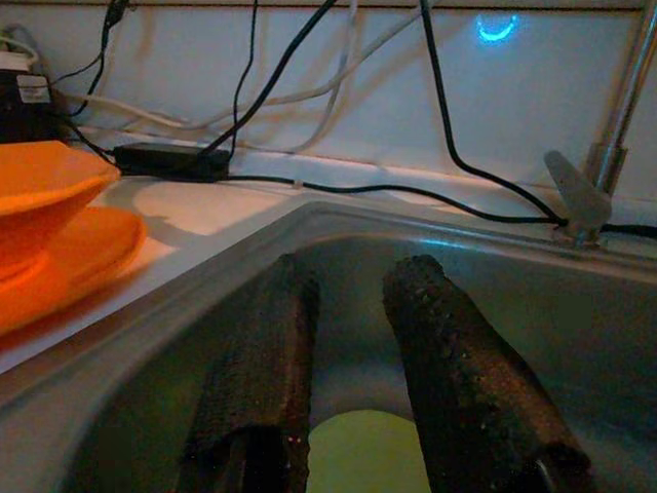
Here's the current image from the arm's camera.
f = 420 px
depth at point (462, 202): 0.430 m
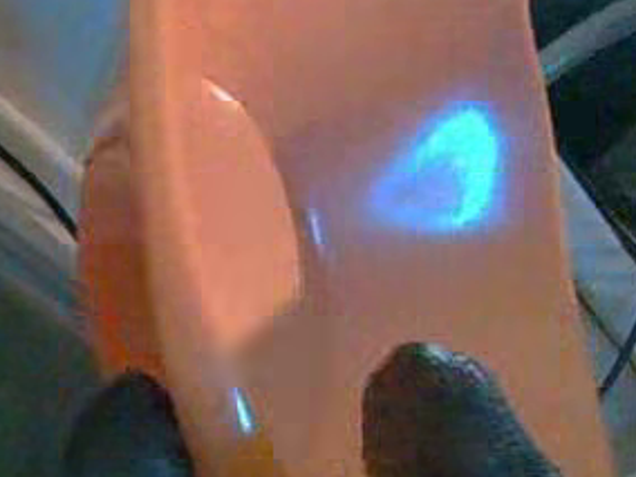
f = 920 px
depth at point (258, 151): 0.197 m
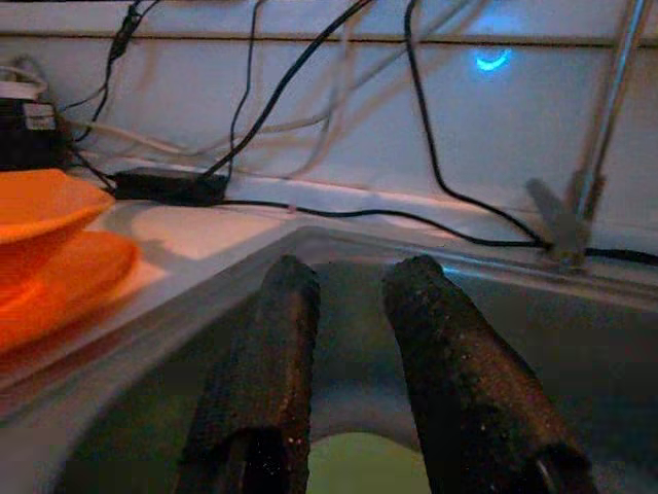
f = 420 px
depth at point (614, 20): 0.339 m
